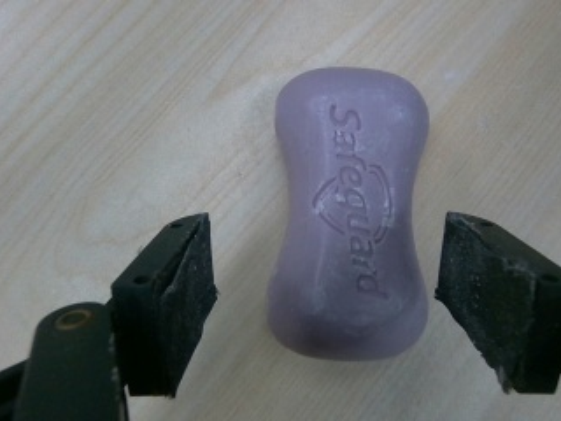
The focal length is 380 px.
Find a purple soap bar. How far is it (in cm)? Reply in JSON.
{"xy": [346, 293], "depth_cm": 10.7}
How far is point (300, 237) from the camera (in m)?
0.113
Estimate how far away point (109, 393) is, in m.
0.049
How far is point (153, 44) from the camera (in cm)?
14.7
